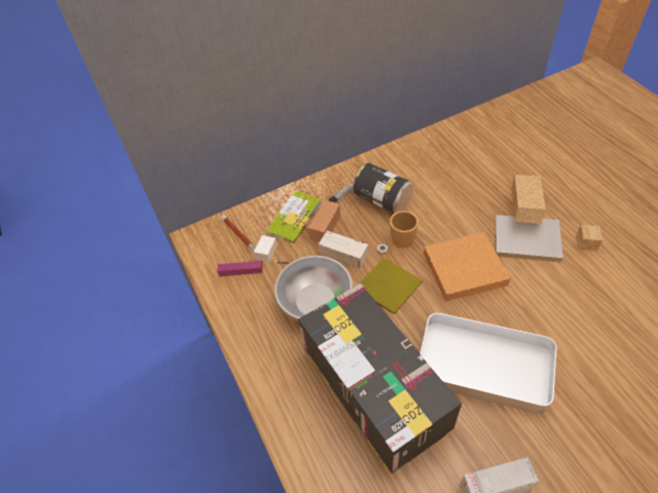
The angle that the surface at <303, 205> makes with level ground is 0°.
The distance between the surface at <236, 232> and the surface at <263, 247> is 85mm.
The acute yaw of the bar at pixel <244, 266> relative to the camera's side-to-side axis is 3°.
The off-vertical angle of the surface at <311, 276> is 54°.
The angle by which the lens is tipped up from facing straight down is 38°.
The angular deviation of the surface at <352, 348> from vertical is 90°.
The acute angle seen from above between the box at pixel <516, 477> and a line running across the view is 14°.
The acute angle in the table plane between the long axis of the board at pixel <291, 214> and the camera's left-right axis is 63°.
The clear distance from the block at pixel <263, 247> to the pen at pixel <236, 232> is 7mm.
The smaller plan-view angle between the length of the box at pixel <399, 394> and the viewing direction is 28°.
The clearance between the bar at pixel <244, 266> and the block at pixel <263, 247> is 11mm.
